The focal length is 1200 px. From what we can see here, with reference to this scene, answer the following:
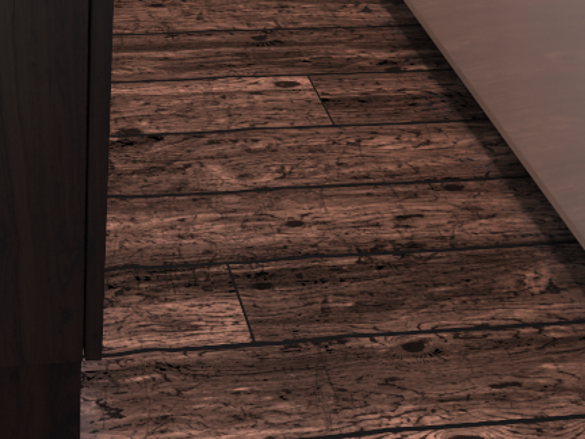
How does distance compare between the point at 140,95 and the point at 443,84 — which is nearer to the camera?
the point at 140,95

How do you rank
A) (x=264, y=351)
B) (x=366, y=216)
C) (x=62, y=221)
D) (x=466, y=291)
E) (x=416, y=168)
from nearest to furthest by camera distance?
(x=62, y=221)
(x=264, y=351)
(x=466, y=291)
(x=366, y=216)
(x=416, y=168)

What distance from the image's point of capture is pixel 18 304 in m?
1.36

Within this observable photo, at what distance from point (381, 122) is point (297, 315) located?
0.64 meters

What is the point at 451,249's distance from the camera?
209 cm

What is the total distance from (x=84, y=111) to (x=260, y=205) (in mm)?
949

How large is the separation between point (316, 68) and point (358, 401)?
1007 mm

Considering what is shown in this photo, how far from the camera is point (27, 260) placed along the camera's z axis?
132 centimetres

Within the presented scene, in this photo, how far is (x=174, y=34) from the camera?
8.66ft

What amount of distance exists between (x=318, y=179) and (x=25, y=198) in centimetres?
102

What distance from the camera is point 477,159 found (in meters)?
2.34

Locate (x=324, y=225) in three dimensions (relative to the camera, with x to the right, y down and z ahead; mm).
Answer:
(54, 11, 2106)

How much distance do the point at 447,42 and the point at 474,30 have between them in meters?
0.15

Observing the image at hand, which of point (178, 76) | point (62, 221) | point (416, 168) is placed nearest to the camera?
point (62, 221)

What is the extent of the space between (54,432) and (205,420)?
0.76 feet

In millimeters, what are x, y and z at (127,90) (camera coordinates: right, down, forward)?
(-331, -260, 2419)

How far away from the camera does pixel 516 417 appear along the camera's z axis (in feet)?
5.81

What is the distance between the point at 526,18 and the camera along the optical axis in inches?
82.9

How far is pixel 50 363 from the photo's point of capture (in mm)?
1457

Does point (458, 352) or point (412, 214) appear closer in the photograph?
point (458, 352)

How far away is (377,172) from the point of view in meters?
2.26

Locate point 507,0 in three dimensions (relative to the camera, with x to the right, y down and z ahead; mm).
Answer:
(367, -376, 2171)

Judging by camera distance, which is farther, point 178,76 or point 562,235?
point 178,76
